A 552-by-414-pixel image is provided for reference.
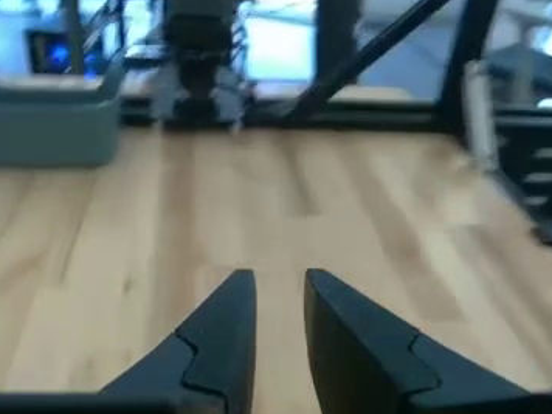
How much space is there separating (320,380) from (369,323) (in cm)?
2.0

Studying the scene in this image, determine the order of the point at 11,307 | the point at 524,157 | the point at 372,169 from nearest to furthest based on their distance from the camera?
the point at 11,307 < the point at 372,169 < the point at 524,157

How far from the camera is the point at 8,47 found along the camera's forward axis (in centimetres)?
334.6

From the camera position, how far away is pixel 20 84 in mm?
674

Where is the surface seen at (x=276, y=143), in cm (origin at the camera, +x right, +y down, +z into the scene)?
(0.0, -8.7, 69.2)

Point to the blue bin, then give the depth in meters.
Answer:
(31, 120), 0.542 meters

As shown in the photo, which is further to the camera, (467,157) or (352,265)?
(467,157)

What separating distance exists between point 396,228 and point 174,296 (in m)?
0.250

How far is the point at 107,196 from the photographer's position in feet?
1.774

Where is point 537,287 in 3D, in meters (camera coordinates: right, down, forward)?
(0.240, 0.075, 0.481)

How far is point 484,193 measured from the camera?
62.8 centimetres

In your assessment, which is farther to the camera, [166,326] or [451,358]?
[166,326]

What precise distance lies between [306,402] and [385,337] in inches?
11.64

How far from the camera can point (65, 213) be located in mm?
507

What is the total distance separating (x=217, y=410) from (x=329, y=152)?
2.110 ft

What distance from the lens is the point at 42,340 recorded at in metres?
0.365

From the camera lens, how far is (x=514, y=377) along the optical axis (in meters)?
0.387

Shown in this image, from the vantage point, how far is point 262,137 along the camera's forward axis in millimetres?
708
